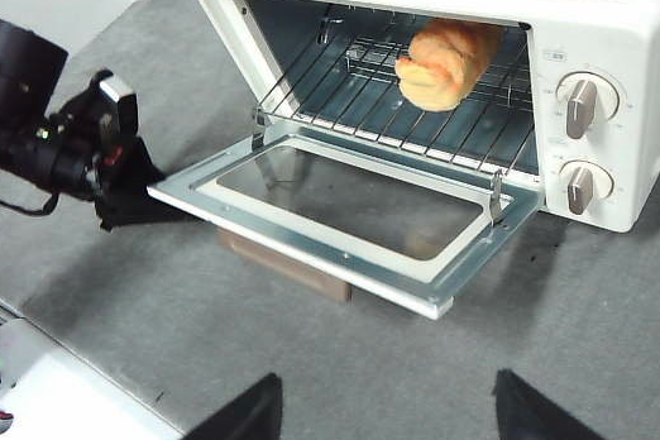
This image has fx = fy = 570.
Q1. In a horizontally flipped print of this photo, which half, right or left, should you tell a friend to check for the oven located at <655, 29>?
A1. left

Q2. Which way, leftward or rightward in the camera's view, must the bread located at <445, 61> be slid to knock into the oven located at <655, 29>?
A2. rightward

